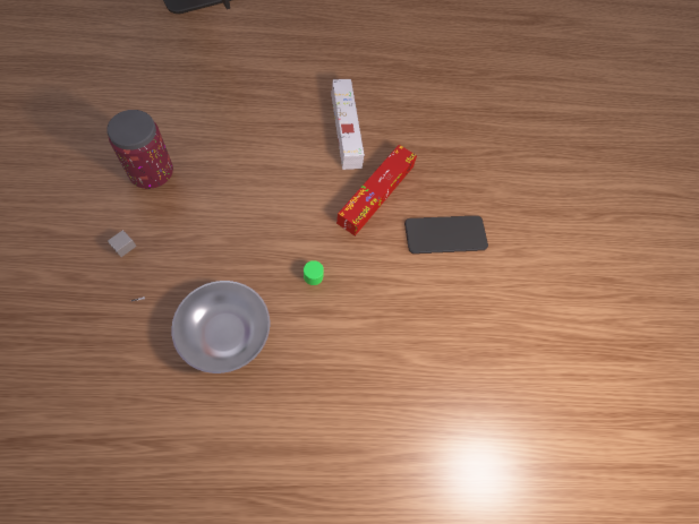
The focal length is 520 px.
- How far do you reckon point column 158, row 136 is from the cylinder @ column 313, row 273?
- roughly 35.4 cm
- How far do you reckon the box @ column 376, row 190 is from the block @ column 121, row 243?
- Somewhere around 45.8 cm.
- Quick one: depth of the box @ column 376, row 190?
- 96.4 cm, roughly.
- Quick one: depth of the bowl @ column 220, row 326?
- 86.9 cm, roughly.
